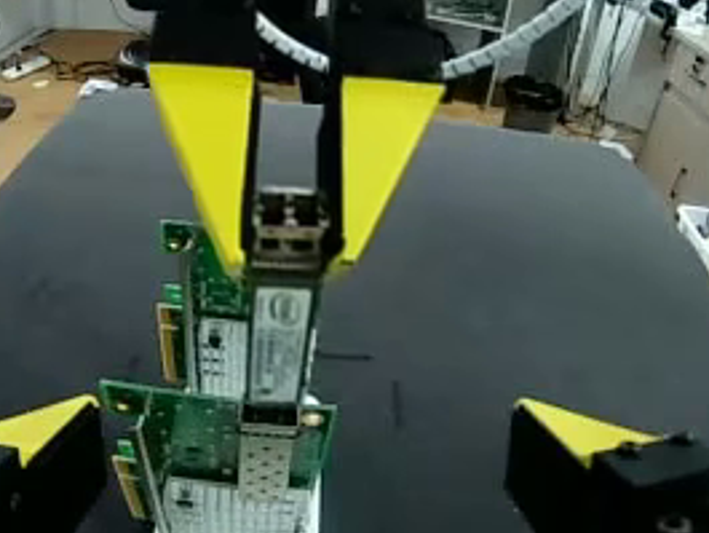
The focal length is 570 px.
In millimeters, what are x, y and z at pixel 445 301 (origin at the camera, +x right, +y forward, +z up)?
(68, 416, -26)

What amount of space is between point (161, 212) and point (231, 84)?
13.65 inches

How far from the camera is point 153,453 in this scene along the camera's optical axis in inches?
6.30

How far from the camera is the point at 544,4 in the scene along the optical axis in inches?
97.00

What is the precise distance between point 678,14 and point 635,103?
1.678 ft

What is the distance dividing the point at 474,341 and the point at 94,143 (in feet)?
1.33

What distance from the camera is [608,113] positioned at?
2366mm

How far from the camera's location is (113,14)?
279.6 cm

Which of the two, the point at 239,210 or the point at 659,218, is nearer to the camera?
the point at 239,210

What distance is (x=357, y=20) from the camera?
0.444 ft

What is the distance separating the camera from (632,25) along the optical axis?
2157mm

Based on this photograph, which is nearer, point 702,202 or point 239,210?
point 239,210

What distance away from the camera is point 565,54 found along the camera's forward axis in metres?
2.47

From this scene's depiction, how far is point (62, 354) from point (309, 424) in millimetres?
236

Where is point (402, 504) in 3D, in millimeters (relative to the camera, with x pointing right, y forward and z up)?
(28, 285, -129)

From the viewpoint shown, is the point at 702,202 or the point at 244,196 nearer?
the point at 244,196

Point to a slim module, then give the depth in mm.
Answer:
(284, 226), 119 mm

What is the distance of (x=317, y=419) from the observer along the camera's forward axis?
0.16 metres
